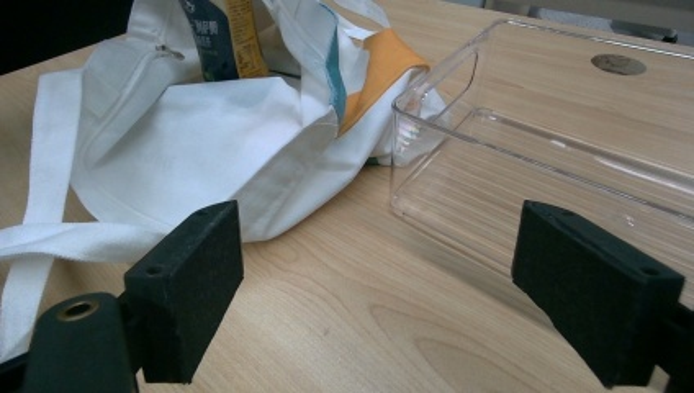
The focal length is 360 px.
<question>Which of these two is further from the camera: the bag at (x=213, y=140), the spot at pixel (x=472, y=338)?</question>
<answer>the bag at (x=213, y=140)</answer>
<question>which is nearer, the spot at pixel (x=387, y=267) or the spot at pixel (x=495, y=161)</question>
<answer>the spot at pixel (x=495, y=161)</answer>
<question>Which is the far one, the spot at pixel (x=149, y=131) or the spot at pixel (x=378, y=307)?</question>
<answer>the spot at pixel (x=149, y=131)</answer>
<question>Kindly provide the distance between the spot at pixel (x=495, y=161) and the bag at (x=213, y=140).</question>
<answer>0.192 m</answer>
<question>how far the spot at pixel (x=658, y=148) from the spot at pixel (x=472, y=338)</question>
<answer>0.230 m</answer>
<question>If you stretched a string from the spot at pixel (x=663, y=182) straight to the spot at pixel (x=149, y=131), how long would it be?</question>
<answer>0.385 m</answer>
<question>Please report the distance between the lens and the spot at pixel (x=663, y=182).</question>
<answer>0.247 m</answer>
